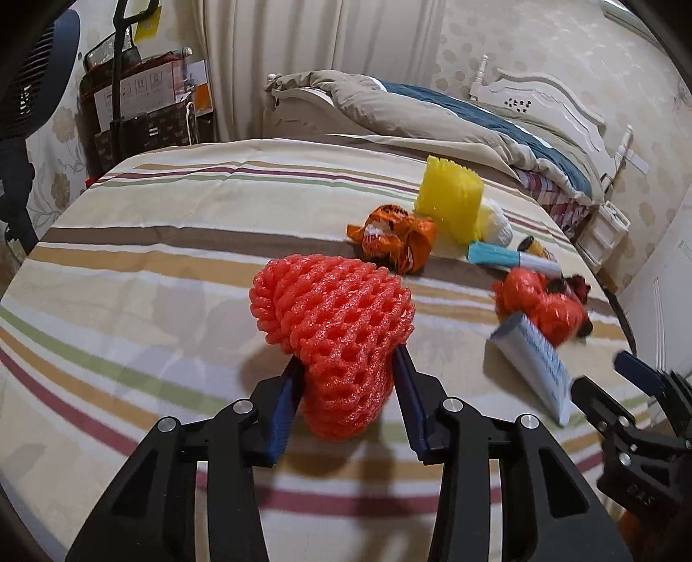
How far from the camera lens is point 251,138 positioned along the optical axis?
1617 mm

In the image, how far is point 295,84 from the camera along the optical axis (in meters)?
0.941

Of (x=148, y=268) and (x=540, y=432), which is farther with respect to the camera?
(x=148, y=268)

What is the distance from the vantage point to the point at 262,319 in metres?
0.108

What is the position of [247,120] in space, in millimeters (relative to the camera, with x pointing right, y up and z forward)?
(-711, 1206, 1508)

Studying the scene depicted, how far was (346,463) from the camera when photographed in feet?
0.358

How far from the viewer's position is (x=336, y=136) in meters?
0.388

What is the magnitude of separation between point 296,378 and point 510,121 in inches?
87.95

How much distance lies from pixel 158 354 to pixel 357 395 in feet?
0.409

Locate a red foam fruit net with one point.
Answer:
[333, 316]

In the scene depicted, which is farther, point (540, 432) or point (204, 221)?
point (204, 221)

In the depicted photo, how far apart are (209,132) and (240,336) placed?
1.823 meters

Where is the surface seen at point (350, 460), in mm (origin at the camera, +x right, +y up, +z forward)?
(1, -83, 110)

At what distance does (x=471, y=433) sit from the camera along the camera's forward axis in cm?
6.0

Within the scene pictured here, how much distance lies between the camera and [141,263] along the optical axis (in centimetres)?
17.0

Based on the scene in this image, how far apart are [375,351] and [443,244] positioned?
169 mm

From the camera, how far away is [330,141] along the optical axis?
0.375 m

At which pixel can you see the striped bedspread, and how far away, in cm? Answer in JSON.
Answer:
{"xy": [152, 268], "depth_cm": 16.9}

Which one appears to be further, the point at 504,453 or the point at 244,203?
the point at 244,203
